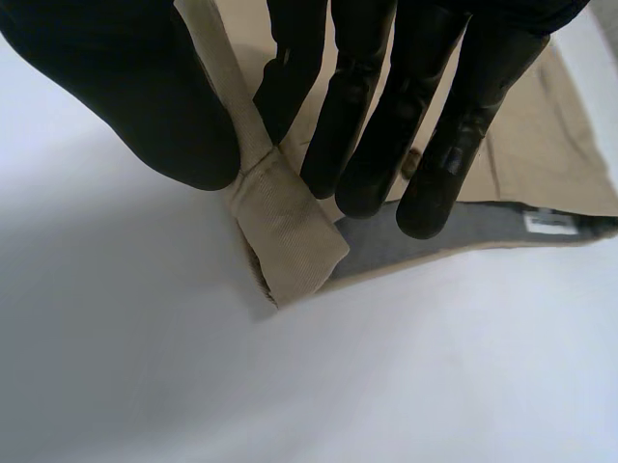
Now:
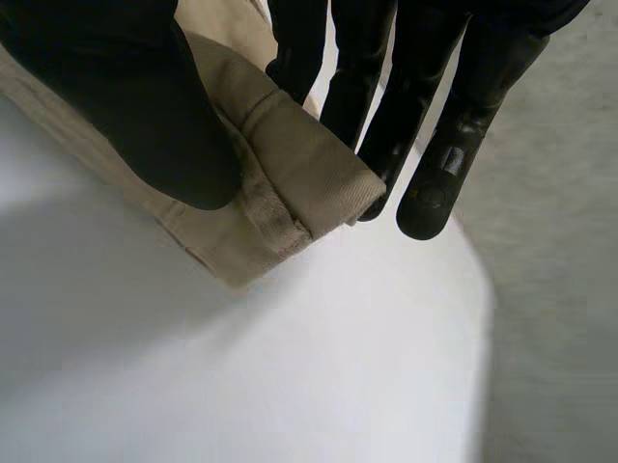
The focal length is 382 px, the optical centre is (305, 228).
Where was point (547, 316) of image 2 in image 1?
out of view
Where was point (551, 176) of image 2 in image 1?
out of view
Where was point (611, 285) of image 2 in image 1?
out of view
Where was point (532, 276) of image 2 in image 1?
out of view
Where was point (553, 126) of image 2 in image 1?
out of view
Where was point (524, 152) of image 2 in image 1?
out of view
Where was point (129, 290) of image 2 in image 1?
out of view
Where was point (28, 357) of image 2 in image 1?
out of view
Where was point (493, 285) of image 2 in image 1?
out of view
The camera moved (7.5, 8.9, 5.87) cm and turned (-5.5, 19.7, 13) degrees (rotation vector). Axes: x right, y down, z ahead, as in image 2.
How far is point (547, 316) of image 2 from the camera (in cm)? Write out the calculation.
Same point in image 1: out of view, so can't triangulate
Depth by eye: about 64.7 cm
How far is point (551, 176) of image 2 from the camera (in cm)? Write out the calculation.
Same point in image 1: out of view, so can't triangulate
Depth by eye: about 57.2 cm
